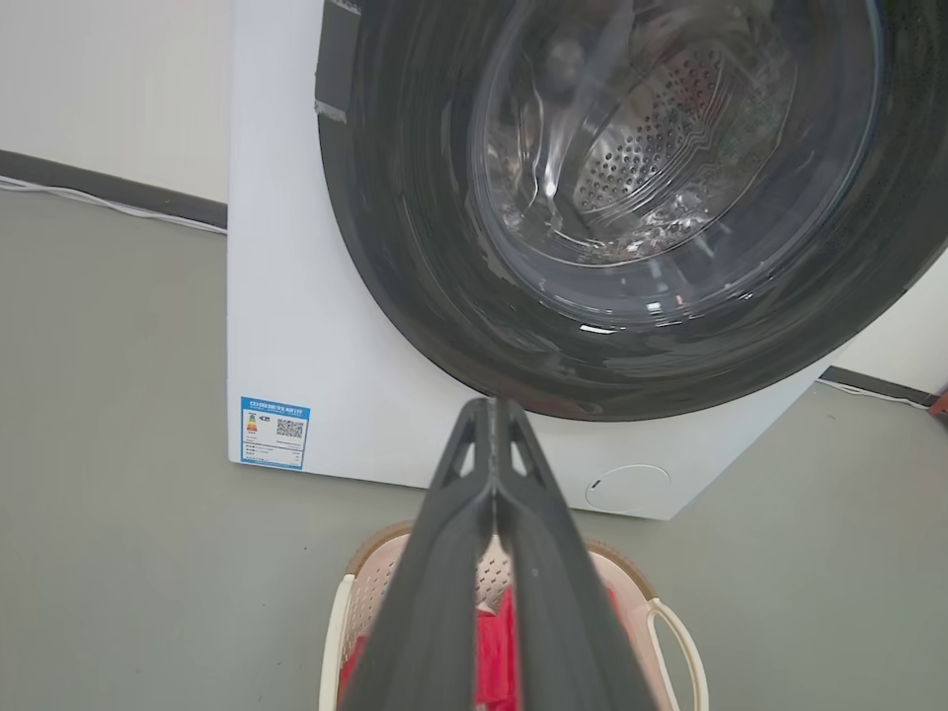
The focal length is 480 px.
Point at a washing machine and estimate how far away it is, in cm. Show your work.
Pixel: (591, 203)
Edge pixels: (228, 259), (934, 259)
Span in pixels = 934 - 228 = 706 px
True span ~ 57.1 cm
Depth = focal length * true span / span in pixels = 480 * 57.1 / 706 = 38.8 cm
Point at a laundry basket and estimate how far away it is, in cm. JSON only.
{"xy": [362, 589], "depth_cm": 38.3}
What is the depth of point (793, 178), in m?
0.39
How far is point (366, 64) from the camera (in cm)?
28.0
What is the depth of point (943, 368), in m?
1.13
